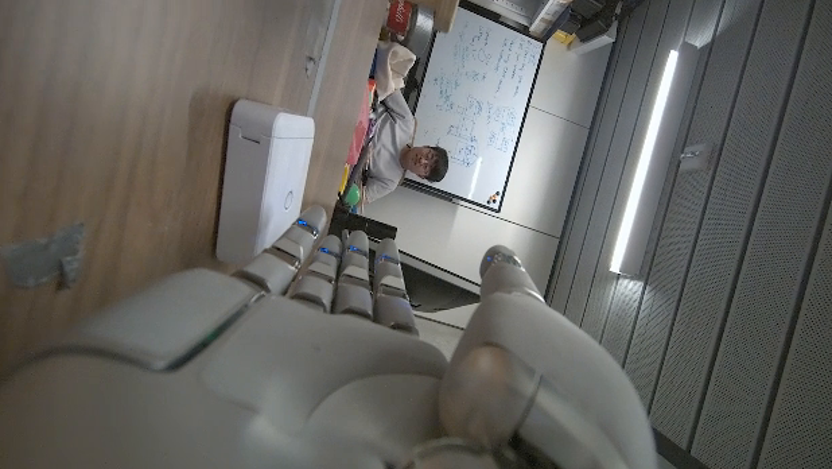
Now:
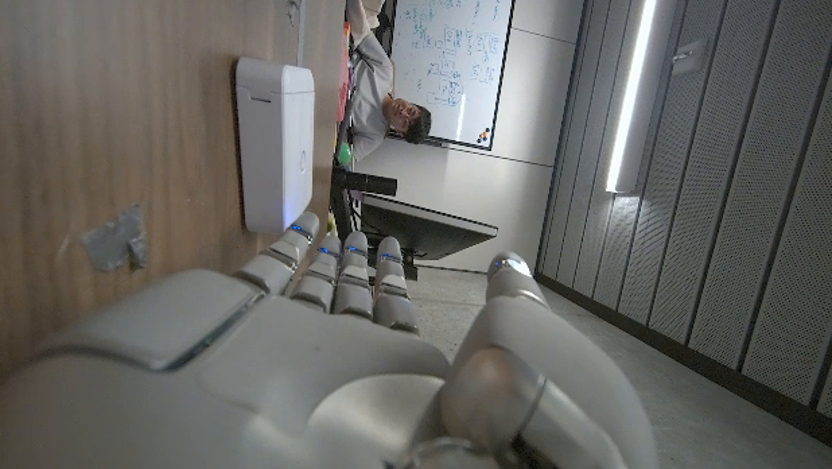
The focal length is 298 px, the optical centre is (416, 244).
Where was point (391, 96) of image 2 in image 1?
[409, 147]
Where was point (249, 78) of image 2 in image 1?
[244, 119]
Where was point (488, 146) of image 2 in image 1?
[497, 208]
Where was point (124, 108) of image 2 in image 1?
[91, 131]
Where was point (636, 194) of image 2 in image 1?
[640, 279]
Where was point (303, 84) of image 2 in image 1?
[300, 131]
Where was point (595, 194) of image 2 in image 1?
[599, 272]
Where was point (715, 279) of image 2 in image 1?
[720, 382]
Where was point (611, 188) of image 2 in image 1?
[616, 268]
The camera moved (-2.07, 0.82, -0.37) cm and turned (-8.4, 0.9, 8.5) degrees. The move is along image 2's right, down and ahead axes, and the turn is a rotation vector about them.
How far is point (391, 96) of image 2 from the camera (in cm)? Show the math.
In image 1: (409, 147)
Lens distortion: small, but non-square pixels can throw off triangulation
Depth ≈ 171.9 cm
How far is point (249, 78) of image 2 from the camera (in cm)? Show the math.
In image 1: (244, 119)
Lens distortion: small, but non-square pixels can throw off triangulation
Depth ≈ 16.1 cm
